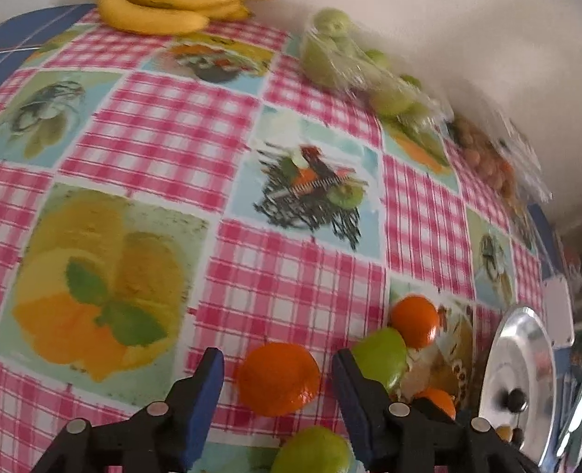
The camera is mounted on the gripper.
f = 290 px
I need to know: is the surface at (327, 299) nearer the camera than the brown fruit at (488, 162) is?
yep

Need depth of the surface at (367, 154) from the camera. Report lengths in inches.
around 9.9 in

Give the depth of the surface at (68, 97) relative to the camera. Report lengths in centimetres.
around 16.6 cm

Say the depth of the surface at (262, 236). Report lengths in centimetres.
around 17.7 cm

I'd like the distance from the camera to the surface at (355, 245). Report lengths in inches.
around 7.9 in

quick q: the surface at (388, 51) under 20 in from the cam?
yep

